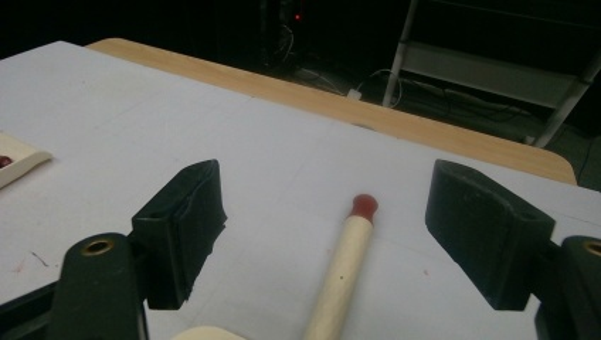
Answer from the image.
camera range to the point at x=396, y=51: 155.3 cm
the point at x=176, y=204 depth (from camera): 7.1 cm
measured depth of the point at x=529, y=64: 133.2 cm
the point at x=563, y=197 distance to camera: 30.4 cm
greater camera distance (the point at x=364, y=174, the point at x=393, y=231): the point at x=364, y=174
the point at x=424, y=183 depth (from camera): 31.0 cm
